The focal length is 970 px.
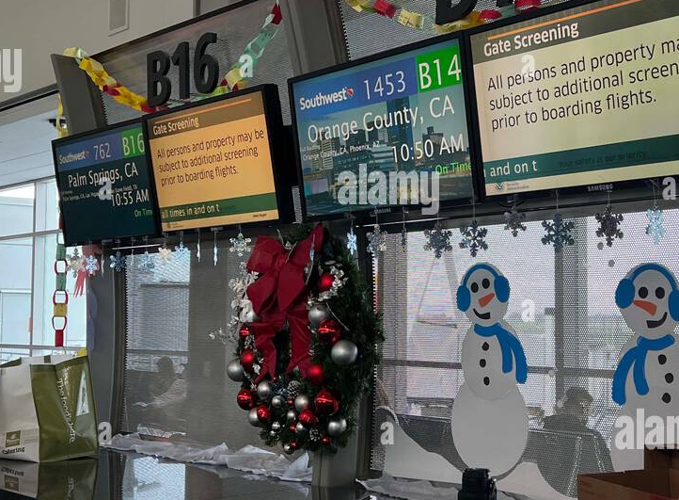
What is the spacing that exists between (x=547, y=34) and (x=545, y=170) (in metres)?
0.40

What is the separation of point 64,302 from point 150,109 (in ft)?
4.37

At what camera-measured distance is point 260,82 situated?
4375 mm

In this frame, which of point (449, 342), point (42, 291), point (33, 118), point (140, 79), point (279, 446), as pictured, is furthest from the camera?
point (42, 291)

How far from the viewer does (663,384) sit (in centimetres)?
268

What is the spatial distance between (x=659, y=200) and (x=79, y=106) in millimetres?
3442

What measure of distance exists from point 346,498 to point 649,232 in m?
1.44

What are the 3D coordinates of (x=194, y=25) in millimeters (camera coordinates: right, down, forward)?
(-688, -1063, 4644)

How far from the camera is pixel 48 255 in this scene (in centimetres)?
1583

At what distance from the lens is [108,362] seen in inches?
199

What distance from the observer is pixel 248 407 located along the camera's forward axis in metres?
3.77

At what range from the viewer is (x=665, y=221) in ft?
8.92

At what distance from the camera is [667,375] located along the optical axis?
2.67 m

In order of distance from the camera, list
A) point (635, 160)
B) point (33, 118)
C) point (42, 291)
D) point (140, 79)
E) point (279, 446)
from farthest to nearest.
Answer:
point (42, 291)
point (33, 118)
point (140, 79)
point (279, 446)
point (635, 160)

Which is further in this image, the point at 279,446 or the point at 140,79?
the point at 140,79

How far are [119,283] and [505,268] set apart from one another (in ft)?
8.12

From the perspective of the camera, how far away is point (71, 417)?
4.47 m

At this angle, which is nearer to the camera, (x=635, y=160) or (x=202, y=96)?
(x=635, y=160)

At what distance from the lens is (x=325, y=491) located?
356 centimetres

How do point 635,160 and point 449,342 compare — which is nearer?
point 635,160

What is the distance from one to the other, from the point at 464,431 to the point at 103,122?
2893 millimetres

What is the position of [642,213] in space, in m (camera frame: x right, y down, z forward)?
(0.88, -0.11, 2.78)

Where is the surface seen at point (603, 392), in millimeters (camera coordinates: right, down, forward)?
(786, 423, 2870)
